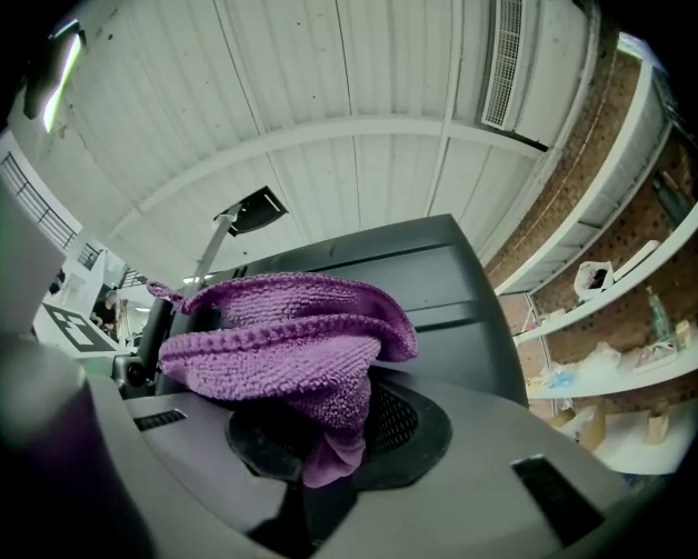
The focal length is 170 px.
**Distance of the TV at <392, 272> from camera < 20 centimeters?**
no

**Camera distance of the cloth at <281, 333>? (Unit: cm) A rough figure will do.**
6 centimeters

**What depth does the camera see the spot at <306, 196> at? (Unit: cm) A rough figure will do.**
153 centimeters

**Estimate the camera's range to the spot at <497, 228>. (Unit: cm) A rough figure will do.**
168 centimeters

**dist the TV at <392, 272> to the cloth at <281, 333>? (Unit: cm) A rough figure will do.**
25 centimeters

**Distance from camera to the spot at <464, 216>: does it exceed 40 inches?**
yes

